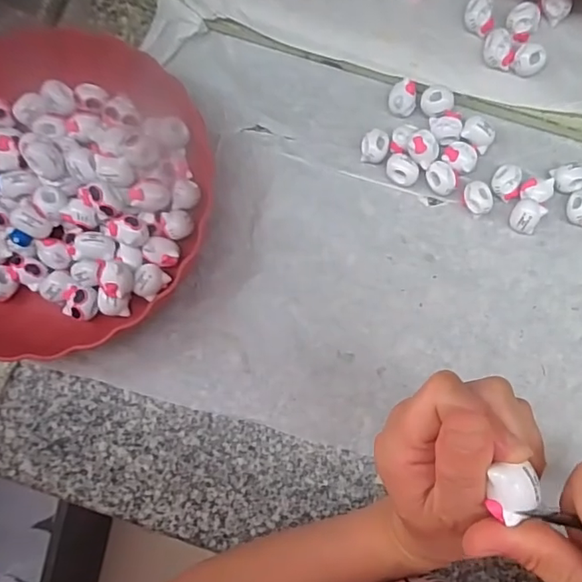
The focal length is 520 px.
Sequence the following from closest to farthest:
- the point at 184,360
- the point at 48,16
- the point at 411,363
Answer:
the point at 411,363
the point at 184,360
the point at 48,16

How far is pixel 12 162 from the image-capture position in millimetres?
463

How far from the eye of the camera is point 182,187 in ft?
1.442

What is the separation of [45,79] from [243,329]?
0.253 metres

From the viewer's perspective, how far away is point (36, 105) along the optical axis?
0.499 meters

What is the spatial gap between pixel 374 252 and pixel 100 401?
0.797 feet

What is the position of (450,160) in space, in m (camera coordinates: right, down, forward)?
(0.127, -0.099, 0.403)

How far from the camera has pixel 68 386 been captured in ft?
1.461

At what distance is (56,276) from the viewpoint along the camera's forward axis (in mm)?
454

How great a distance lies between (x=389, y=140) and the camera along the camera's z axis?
1.387 ft

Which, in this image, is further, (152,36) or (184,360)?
(152,36)

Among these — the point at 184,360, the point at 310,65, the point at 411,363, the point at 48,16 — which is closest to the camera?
the point at 411,363

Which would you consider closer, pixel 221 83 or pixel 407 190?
pixel 407 190

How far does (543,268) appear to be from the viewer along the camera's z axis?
0.378m

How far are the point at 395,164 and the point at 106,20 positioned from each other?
291 millimetres

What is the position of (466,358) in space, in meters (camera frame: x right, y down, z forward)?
(0.135, 0.051, 0.375)

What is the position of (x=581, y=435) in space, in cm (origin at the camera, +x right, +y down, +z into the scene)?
(21.6, 10.7, 34.0)

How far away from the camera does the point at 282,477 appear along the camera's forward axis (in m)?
0.386

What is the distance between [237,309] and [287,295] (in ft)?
0.131

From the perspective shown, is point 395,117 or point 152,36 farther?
point 152,36

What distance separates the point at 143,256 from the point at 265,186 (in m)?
0.109

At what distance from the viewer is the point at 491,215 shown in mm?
399

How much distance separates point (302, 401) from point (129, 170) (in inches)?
8.61
